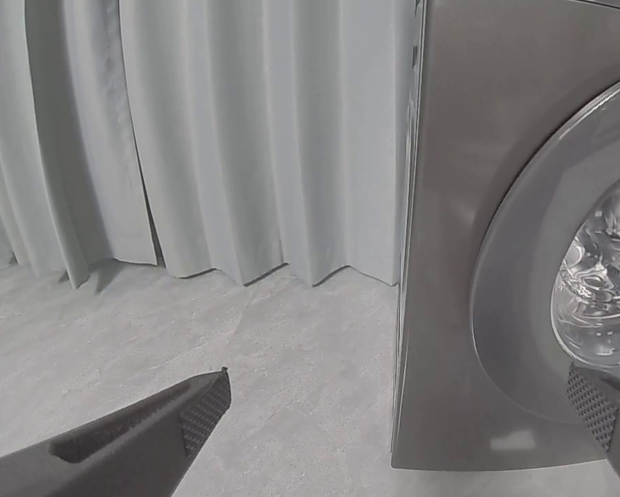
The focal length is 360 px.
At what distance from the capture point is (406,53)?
26.29 inches

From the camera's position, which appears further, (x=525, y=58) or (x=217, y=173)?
(x=217, y=173)

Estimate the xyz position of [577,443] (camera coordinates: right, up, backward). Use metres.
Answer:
(0.420, -0.348, -0.466)

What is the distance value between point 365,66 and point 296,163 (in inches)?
11.25

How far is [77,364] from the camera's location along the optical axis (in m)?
0.848

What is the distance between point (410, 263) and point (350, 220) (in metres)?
0.650

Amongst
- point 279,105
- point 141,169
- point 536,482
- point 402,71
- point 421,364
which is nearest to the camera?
point 421,364

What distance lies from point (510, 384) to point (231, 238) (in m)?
0.795

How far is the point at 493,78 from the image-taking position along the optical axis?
236 millimetres

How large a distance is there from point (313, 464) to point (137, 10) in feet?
3.362

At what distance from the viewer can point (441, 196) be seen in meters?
0.301

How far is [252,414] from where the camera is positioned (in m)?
0.729

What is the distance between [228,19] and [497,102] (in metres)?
0.714

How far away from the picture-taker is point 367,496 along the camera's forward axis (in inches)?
22.15

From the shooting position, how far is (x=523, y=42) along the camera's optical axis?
213 mm

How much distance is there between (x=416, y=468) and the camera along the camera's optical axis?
0.570 m

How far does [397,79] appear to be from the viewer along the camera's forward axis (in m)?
0.704

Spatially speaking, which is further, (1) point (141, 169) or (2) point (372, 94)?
(1) point (141, 169)

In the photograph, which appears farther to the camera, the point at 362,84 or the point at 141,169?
the point at 141,169

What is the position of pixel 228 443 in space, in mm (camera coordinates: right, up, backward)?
(-167, -376, -674)

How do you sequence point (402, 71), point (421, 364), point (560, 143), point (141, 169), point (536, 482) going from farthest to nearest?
point (141, 169), point (402, 71), point (536, 482), point (421, 364), point (560, 143)

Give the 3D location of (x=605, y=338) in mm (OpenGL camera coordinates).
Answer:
(382, -137, -378)

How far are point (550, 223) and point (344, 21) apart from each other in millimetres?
677
